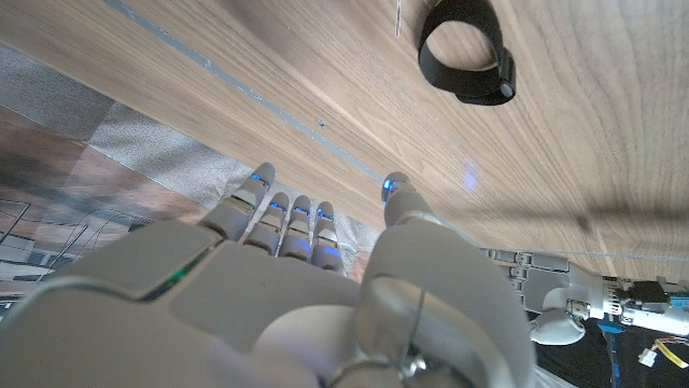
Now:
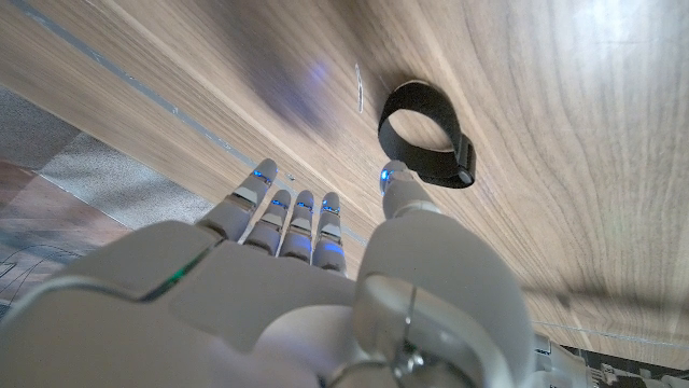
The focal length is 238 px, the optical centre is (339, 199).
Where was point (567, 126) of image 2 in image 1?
[619, 20]
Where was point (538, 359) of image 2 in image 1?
[563, 279]
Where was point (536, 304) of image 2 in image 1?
[562, 232]
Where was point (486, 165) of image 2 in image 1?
[524, 80]
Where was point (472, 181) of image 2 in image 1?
[512, 94]
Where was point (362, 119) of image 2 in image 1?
[398, 44]
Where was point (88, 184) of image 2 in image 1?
[131, 152]
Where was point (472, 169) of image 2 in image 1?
[512, 82]
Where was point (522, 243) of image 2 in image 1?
[555, 165]
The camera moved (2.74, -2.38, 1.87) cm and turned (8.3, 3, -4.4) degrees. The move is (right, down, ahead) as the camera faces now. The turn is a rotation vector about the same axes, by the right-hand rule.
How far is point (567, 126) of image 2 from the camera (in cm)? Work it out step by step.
Same point in image 1: (619, 20)
Lens distortion: small, but non-square pixels can throw off triangulation
Estimated depth ≈ 15.4 cm
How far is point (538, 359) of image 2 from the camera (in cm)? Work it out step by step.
Same point in image 1: (563, 279)
Lens distortion: small, but non-square pixels can throw off triangulation
Estimated depth ≈ 38.0 cm
